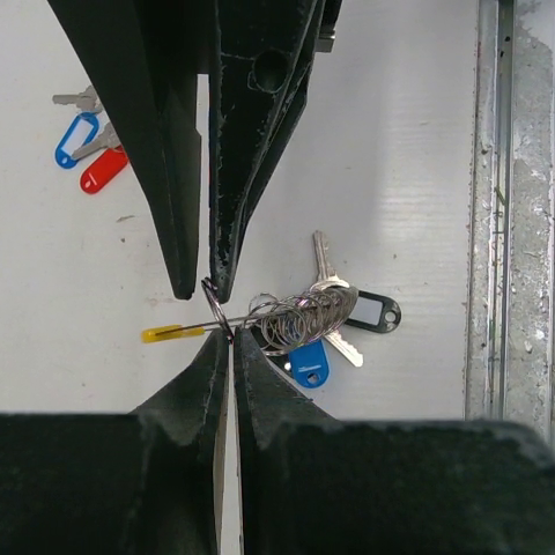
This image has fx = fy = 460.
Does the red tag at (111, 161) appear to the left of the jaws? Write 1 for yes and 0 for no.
1
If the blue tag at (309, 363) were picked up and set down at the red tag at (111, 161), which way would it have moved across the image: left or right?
Left
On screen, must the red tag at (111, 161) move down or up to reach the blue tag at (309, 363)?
Down
